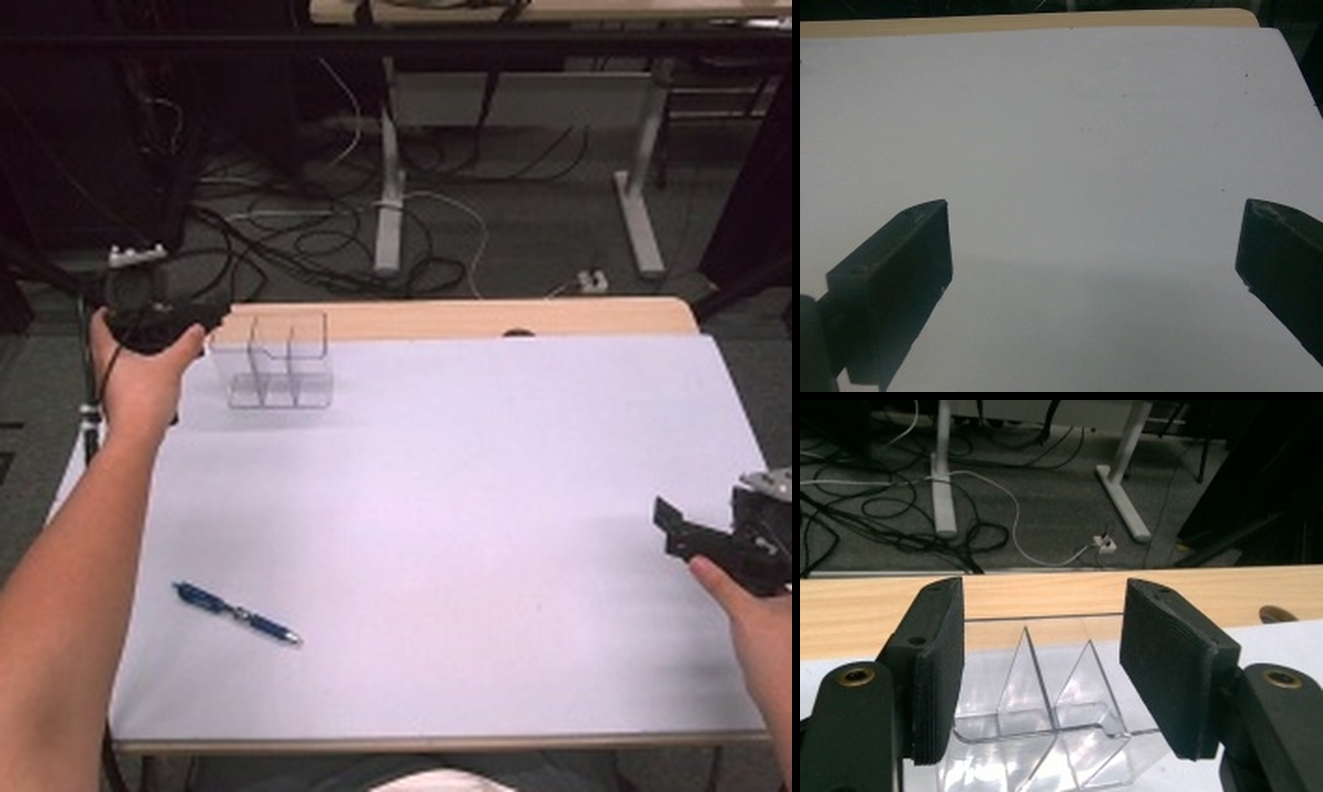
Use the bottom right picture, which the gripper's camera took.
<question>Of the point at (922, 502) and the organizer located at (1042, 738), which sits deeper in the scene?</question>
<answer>That's the point at (922, 502).</answer>
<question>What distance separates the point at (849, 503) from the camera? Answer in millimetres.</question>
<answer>Somewhere near 1309 mm.</answer>
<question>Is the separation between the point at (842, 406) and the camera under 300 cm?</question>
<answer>Yes</answer>
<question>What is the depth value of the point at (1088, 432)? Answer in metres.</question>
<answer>Roughly 2.095 m.</answer>
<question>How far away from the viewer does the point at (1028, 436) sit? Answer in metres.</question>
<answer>The camera is 1.934 m from the point at (1028, 436).</answer>
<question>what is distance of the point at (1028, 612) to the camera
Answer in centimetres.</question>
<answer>36.2 cm.</answer>
